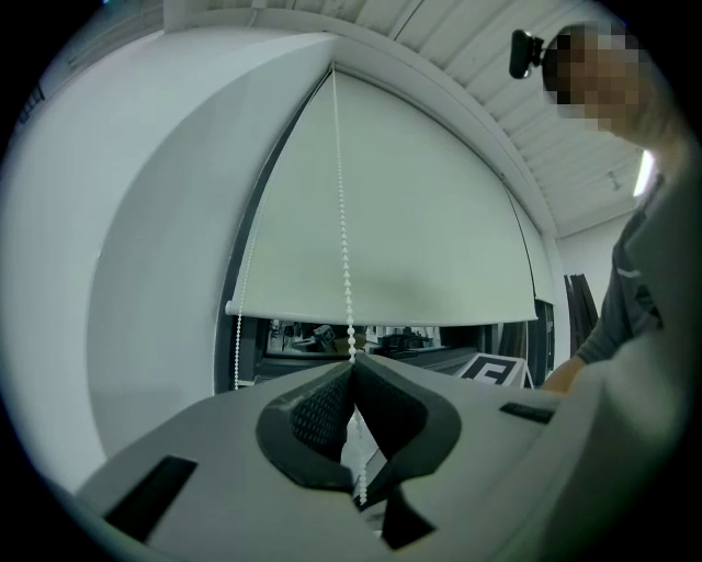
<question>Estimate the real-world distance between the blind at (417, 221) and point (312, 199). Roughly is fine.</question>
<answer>28 centimetres</answer>
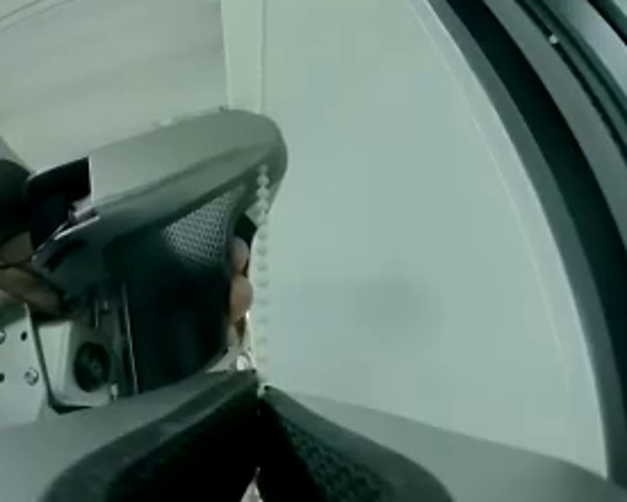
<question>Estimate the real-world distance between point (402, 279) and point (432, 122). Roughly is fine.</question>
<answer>14 centimetres</answer>
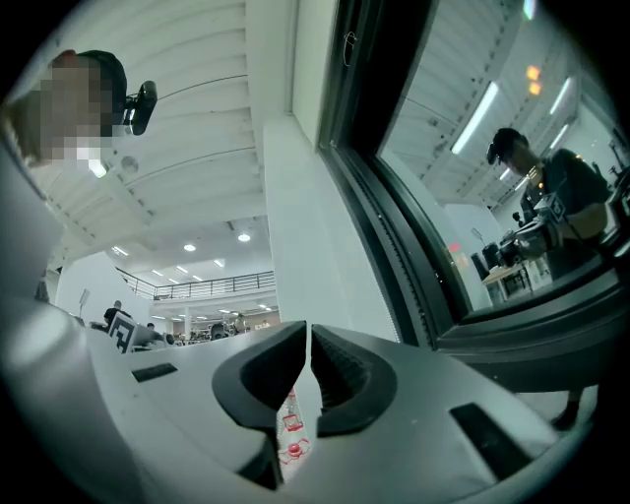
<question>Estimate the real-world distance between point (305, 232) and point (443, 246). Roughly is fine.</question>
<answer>39 centimetres</answer>
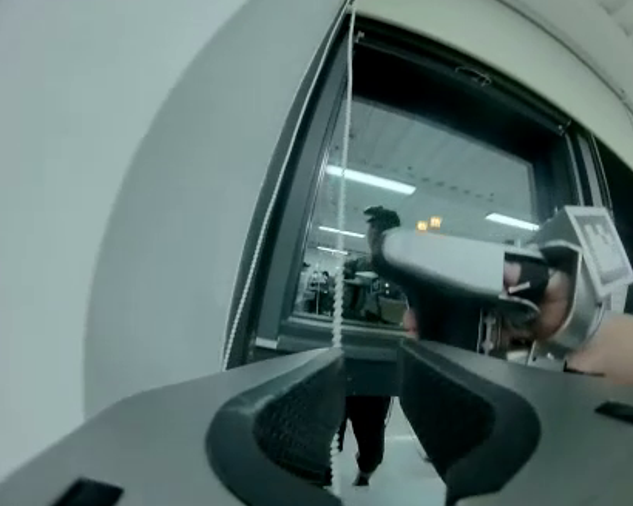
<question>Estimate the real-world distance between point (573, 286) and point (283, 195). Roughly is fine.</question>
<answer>37 centimetres</answer>
